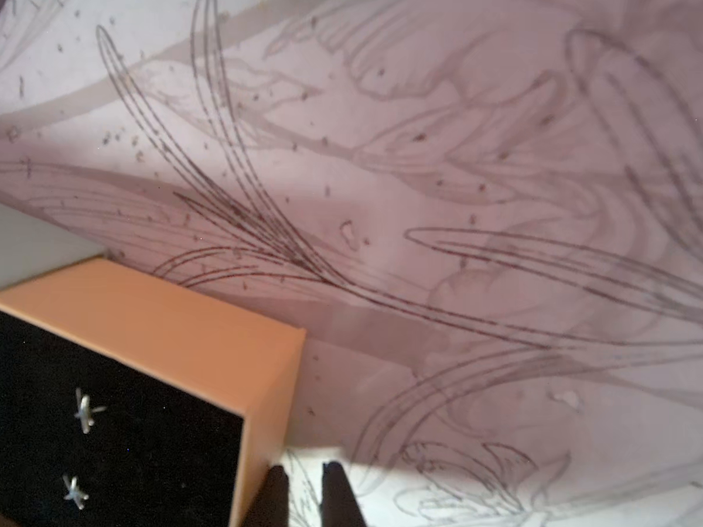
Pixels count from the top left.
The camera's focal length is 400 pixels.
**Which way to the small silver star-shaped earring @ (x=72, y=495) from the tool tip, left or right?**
left

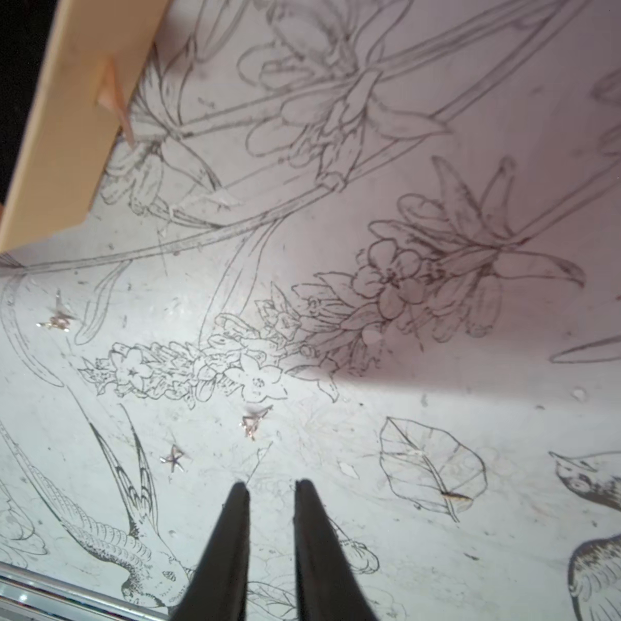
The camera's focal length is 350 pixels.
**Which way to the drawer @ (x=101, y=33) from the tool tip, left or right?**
left

